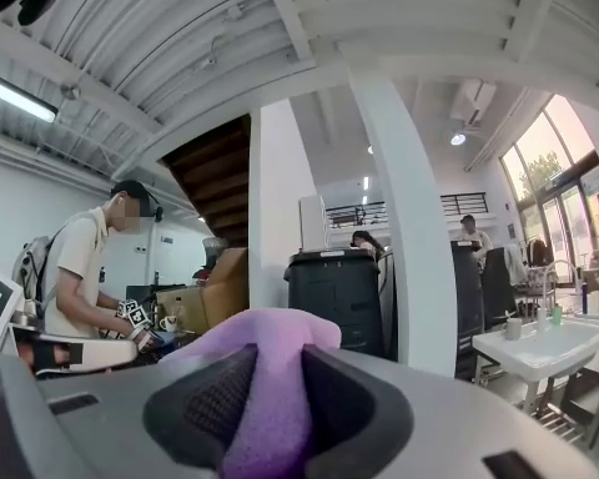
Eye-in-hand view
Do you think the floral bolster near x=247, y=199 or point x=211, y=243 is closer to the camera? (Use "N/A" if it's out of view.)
N/A

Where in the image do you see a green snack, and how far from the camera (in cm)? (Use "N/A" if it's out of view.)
N/A

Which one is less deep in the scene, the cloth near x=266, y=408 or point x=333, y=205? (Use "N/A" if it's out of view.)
the cloth near x=266, y=408

